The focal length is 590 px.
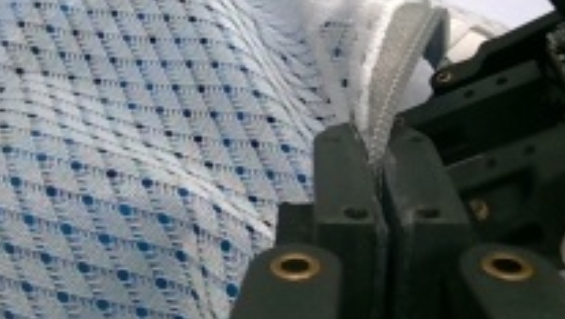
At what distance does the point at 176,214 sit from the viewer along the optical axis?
12.4cm

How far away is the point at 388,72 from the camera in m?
0.123

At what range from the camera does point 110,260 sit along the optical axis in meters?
0.123

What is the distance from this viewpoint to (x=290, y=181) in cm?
13.2

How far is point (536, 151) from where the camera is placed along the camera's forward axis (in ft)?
0.470

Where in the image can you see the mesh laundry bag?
(66, 126)

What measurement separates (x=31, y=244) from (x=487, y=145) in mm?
127

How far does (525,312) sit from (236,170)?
82mm

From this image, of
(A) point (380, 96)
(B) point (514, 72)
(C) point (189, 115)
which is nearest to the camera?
(A) point (380, 96)

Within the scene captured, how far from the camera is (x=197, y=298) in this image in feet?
0.415

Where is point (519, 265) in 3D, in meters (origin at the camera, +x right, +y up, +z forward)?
(0.028, -0.013, 0.070)

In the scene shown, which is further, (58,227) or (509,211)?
(509,211)

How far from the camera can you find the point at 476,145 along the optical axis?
0.582 ft

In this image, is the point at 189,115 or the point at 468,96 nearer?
the point at 189,115

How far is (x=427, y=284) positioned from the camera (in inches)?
3.03

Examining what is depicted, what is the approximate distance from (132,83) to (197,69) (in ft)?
0.056

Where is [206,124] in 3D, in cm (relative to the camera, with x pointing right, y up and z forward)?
(-1.8, 0.9, 14.1)
